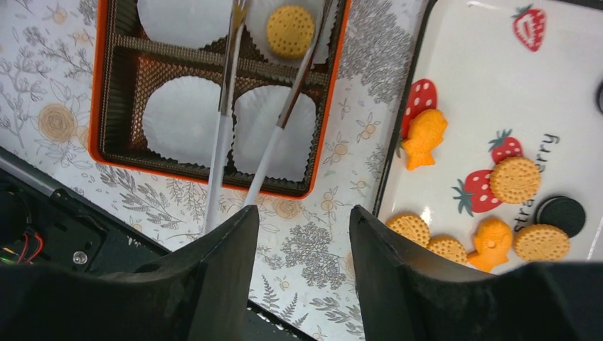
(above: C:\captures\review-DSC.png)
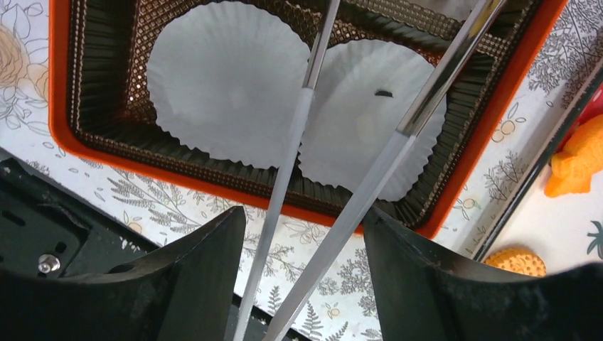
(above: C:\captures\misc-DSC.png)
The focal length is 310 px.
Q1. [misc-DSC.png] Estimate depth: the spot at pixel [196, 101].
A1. 18.2 centimeters

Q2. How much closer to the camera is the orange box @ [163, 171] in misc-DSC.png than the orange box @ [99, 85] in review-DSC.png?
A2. 10.3 centimeters

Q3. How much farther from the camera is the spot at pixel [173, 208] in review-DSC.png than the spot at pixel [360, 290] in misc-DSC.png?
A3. 7.8 centimeters

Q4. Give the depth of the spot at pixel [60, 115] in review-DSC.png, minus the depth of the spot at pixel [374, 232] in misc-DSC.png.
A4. 19.2 centimeters

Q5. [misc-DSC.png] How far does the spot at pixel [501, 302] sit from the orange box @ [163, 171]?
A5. 15.2 centimeters

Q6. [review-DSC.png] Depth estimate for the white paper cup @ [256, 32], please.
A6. 28.7 centimeters

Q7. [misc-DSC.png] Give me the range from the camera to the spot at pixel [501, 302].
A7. 4.7 centimeters

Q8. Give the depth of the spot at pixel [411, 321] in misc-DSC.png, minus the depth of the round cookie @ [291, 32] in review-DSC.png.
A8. -20.6 centimeters

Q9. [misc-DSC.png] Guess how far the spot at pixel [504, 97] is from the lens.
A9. 14.1 centimeters

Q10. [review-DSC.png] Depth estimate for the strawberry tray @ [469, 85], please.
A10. 30.6 centimeters

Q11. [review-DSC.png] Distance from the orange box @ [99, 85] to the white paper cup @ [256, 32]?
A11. 14.5 centimeters

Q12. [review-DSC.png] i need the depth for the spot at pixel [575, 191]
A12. 32.1 centimeters

